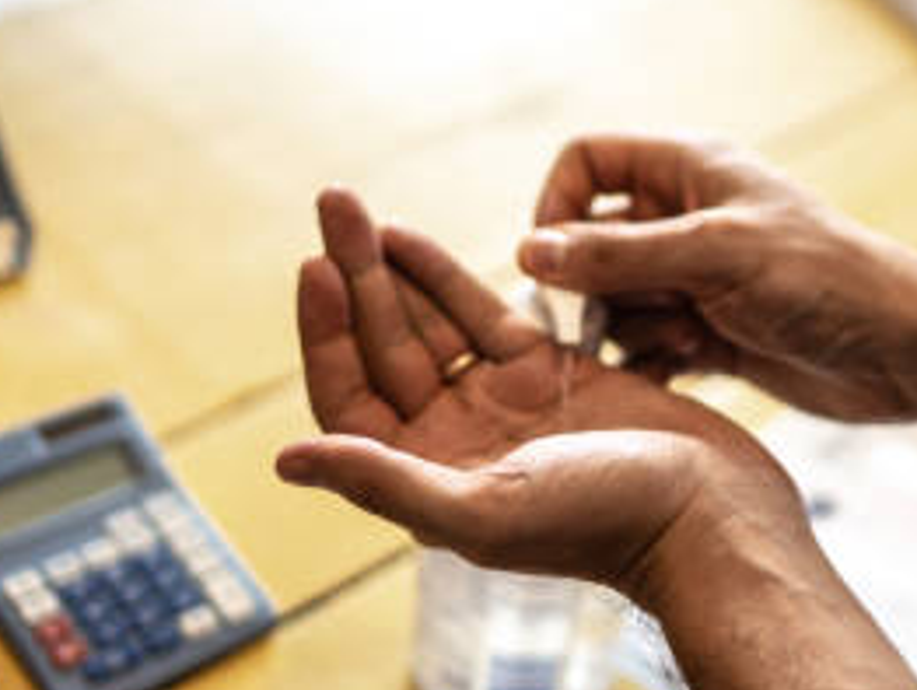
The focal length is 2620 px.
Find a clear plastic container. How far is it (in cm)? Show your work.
Position in the image: (512, 649)
Endpoints: (418, 621), (610, 674)
Apparent size = sqrt((610 - 418)^2 + (674 - 621)^2) = 199 px
Actual size: about 8.0 cm
Distance = focal length * actual size / apparent size = 2620 * 8.0 / 199 = 105.3 cm
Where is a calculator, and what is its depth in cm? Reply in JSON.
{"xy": [92, 555], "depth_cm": 106.8}
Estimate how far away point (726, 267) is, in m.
1.107
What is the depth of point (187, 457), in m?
1.133
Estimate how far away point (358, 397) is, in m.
1.068
